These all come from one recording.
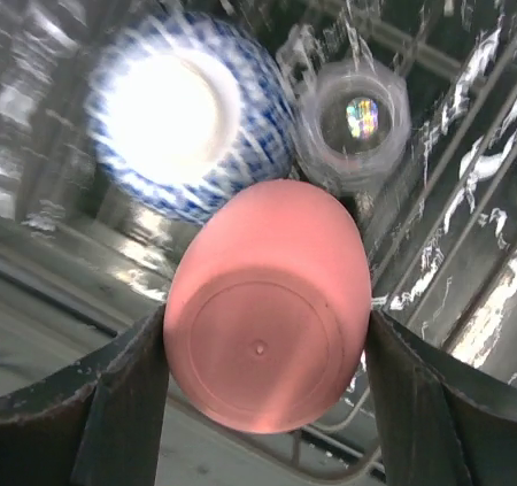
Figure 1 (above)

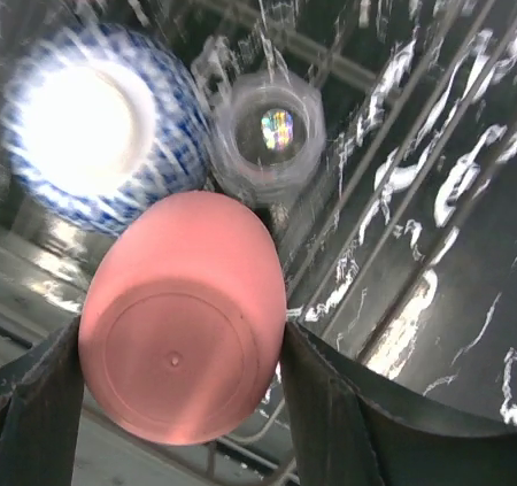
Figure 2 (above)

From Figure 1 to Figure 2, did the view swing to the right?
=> yes
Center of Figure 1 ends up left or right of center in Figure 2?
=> left
